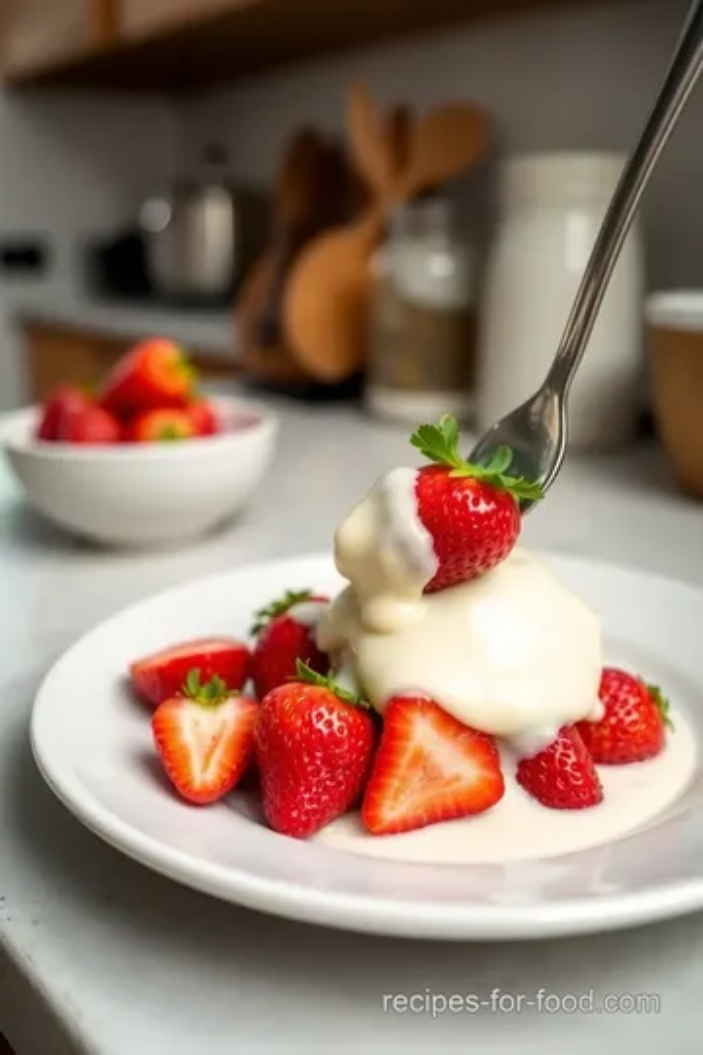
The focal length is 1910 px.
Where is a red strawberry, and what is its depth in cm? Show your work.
Location: (311, 753)
Endpoints: (301, 837), (321, 675)
Apparent span = √((321 - 301)² + (837 - 675)²) = 163 px
Actual span ≈ 4.6 cm
Distance from the camera = focal length · actual span / apparent span = 1910 · 4.6 / 163 = 53.9 cm
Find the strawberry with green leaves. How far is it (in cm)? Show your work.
Location: (467, 505)
Endpoints: (448, 417), (481, 573)
Apparent span = √((481 - 448)² + (573 - 417)²) = 159 px
Actual span ≈ 4.6 cm
Distance from the camera = focal length · actual span / apparent span = 1910 · 4.6 / 159 = 55.3 cm
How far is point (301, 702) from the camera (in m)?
0.537
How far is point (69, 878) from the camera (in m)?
0.533
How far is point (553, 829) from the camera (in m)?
0.534
